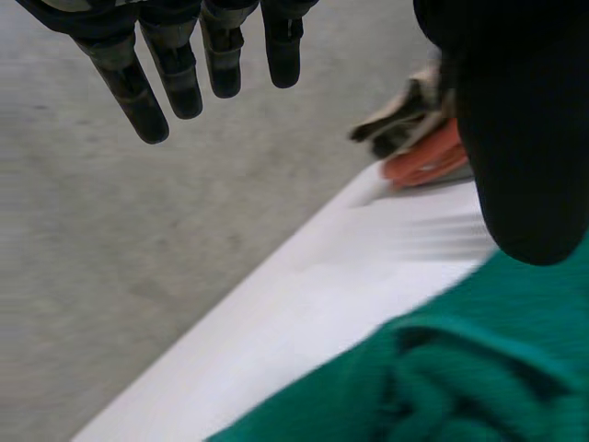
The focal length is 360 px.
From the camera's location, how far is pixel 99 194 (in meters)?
0.58

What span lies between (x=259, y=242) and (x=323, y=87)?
424 mm

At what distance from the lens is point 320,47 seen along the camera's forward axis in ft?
2.91

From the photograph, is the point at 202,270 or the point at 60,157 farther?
the point at 202,270

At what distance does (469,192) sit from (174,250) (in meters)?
0.48

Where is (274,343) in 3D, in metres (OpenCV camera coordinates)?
(-0.025, 0.144, 0.438)

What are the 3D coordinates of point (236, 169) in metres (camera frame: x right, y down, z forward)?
(-0.117, -0.109, 0.724)

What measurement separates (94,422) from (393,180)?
0.60 meters

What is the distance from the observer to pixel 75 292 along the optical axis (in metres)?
0.55

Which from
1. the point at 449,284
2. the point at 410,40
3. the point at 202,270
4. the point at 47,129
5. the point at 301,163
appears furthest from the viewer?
the point at 410,40

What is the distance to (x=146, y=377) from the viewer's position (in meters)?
0.57

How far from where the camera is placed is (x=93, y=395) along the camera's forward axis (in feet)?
1.79

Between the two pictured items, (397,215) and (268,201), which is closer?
(397,215)

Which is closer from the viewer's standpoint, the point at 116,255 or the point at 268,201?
the point at 116,255

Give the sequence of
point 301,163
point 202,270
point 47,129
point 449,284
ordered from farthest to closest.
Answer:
point 301,163, point 202,270, point 47,129, point 449,284

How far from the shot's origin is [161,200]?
0.63 m

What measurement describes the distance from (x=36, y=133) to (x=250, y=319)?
424mm

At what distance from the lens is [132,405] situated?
508 millimetres

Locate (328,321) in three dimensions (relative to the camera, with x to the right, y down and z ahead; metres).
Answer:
(0.037, 0.112, 0.415)

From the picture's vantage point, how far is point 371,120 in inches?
21.57

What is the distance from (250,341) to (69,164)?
0.39m

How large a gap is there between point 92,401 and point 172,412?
0.664ft

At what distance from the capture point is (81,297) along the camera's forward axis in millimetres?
549
